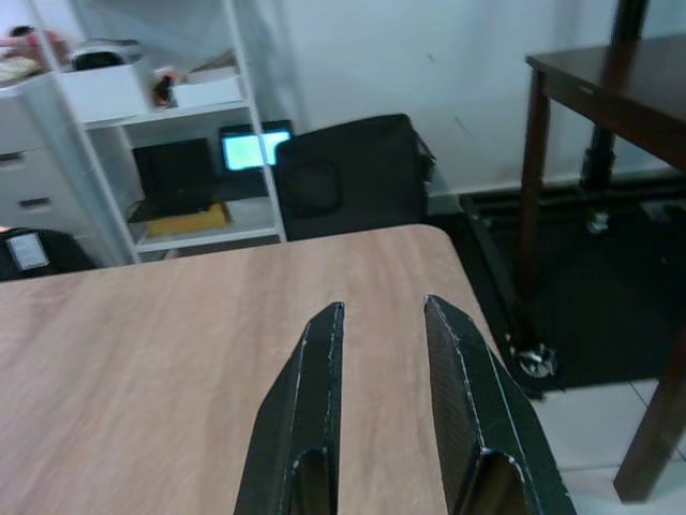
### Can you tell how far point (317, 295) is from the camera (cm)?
Point (317, 295) sits about 35.7 centimeters away.

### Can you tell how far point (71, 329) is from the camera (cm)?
Point (71, 329) sits about 36.6 centimeters away.

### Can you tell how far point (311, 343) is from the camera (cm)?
Point (311, 343) sits about 8.6 centimeters away.

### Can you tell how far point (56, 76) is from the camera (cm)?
Point (56, 76) sits about 117.2 centimeters away.

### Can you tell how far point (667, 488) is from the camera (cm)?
Point (667, 488) sits about 81.0 centimeters away.

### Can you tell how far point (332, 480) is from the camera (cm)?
Point (332, 480) sits about 6.8 centimeters away.

